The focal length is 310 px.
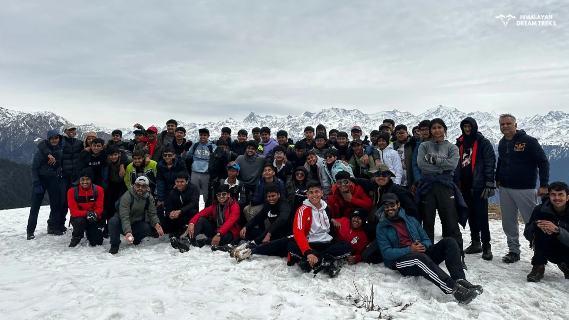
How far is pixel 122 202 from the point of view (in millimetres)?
7961

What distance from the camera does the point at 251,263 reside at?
6.62 meters

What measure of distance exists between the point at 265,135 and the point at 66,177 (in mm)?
6350

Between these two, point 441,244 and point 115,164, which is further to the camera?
point 115,164

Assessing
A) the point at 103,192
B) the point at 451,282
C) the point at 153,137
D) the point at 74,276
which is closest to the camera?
the point at 451,282

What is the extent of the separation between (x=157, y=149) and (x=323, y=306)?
25.1 ft

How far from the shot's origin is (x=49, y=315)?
177 inches

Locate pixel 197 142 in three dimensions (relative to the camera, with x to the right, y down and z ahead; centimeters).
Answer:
(-295, -61, 1049)

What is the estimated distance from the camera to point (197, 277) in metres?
5.94

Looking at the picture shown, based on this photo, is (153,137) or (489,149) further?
(153,137)

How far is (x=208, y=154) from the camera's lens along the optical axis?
10.1 metres

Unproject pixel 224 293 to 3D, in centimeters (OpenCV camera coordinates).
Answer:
(-103, 230, 533)

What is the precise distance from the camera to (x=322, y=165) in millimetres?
8469

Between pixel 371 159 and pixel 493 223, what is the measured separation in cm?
767

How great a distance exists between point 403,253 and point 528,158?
3.74m

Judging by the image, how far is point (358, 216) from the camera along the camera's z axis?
6.90 meters

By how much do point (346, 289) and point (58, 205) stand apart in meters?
8.86

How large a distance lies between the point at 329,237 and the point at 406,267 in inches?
65.9

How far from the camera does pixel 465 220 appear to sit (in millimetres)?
6977

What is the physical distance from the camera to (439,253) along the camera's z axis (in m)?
5.59

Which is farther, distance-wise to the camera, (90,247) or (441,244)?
(90,247)

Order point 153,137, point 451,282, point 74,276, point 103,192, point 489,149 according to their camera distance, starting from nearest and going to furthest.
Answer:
point 451,282 < point 74,276 < point 489,149 < point 103,192 < point 153,137

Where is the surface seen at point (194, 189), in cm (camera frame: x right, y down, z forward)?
(-259, 85, 886)
